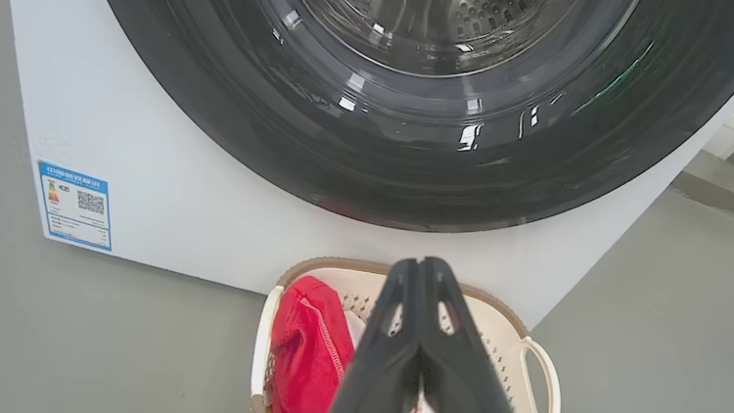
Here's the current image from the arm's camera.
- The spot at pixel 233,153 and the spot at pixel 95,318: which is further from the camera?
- The spot at pixel 95,318
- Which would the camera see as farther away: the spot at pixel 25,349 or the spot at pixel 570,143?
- The spot at pixel 25,349
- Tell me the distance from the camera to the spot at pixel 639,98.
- 362 mm
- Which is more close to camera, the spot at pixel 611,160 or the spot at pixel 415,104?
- The spot at pixel 611,160
